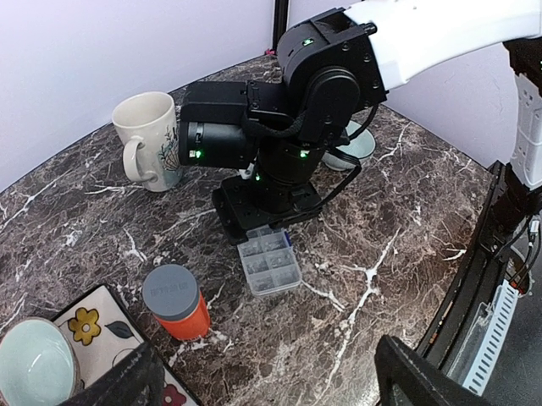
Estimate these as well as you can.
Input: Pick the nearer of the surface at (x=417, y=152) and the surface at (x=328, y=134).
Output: surface at (x=328, y=134)
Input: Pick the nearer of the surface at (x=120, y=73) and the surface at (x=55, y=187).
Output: surface at (x=55, y=187)
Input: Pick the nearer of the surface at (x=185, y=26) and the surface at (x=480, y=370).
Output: surface at (x=480, y=370)
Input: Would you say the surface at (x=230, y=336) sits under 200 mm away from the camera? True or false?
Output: False
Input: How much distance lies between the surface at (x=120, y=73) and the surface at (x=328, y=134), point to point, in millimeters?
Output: 570
